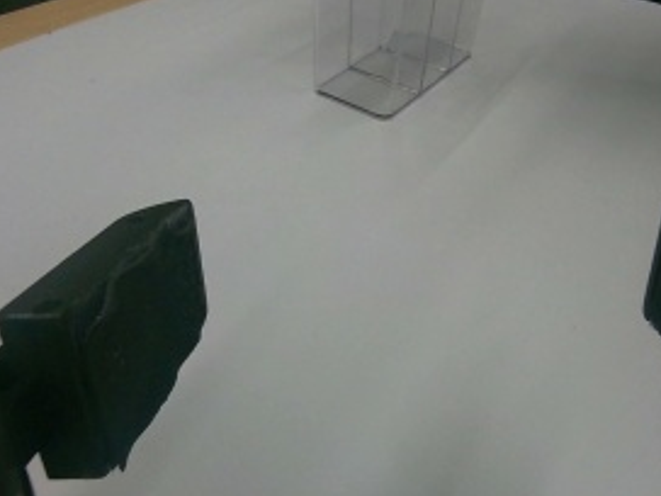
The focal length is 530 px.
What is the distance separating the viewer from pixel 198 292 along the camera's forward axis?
8.6 centimetres

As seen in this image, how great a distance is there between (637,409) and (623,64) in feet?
1.060

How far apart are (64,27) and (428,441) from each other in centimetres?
43.8

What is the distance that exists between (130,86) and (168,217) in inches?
12.24

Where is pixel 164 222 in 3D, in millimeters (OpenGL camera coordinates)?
(-24, 4, -80)

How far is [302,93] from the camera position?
0.354 m

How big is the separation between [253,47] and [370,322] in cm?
26.5

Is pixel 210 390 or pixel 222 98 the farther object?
pixel 222 98

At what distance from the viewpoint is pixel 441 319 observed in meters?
0.222

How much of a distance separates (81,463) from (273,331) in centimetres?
15.5

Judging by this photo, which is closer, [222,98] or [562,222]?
[562,222]

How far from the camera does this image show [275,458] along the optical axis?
18.2 centimetres

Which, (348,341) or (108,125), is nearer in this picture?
(348,341)

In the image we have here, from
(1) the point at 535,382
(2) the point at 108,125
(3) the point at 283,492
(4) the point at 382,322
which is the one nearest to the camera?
(3) the point at 283,492

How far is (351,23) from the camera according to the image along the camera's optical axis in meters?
0.304

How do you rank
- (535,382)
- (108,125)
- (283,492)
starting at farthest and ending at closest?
(108,125) → (535,382) → (283,492)

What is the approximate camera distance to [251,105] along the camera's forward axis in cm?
34.2

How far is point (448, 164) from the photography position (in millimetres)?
301

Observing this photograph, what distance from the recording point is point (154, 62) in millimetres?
379

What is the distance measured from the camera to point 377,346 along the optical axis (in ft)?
0.700

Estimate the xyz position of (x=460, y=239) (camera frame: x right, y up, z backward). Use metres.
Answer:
(0.065, 0.004, -0.257)

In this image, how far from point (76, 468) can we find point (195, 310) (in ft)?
0.091

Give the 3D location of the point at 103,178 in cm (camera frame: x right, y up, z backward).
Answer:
(-11.7, 3.6, -28.7)
